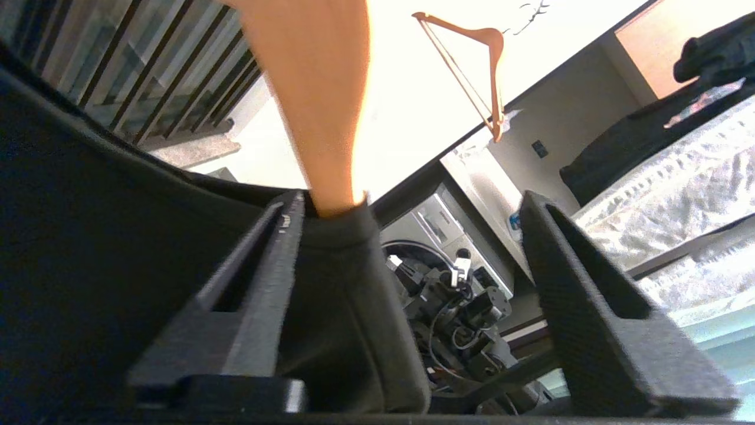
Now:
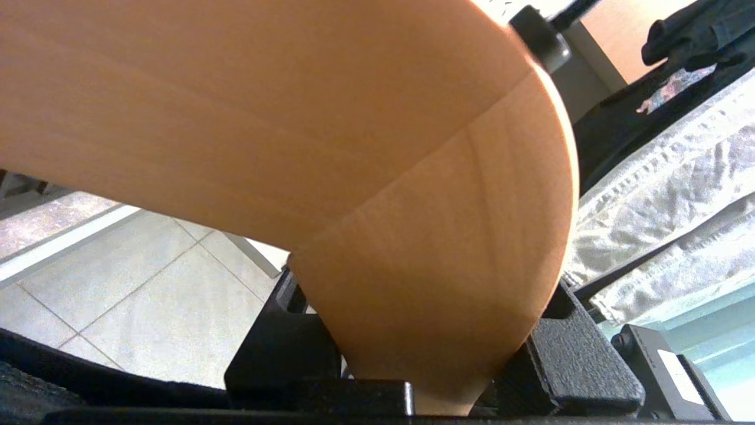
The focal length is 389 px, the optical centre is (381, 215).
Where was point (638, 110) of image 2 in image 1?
[666, 125]
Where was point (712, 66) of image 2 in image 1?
[740, 81]
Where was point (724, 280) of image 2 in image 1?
[735, 294]
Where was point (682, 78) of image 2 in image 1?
[712, 95]
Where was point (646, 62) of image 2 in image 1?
[678, 79]
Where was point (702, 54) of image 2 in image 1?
[730, 69]
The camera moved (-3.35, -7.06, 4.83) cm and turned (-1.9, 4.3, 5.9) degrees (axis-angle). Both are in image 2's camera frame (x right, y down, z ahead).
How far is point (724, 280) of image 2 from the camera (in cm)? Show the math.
Same point in image 1: (735, 294)
Lens distortion: small
Without the rotation = (735, 294) rotated by (1.9, -4.3, -5.9) degrees = (689, 243)
Shift in y = 243 - 280 = -37 px
Pixels from centre = 243 - 215 = 28 px
Depth = (focal length * move down - pixels from centre * move ahead) / shift = (389 * (-7.06) - 28 * 4.83) / (-37) = (-2746.34 - 135.24) / (-37) = -2881.58 / (-37) = 77.9 cm
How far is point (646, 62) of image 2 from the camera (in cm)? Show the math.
Same point in image 1: (678, 79)
Lens distortion: small
Without the rotation = (678, 79) rotated by (1.9, -4.3, -5.9) degrees = (622, 44)
Shift in x = 622 - 646 = -24 px
Pixels from centre = 622 - 381 = 241 px
Depth = (focal length * move right - pixels from centre * move ahead) / shift = (389 * (-3.35) - 241 * 4.83) / (-24) = (-1303.15 - 1164.03) / (-24) = -2467.18 / (-24) = 102.8 cm
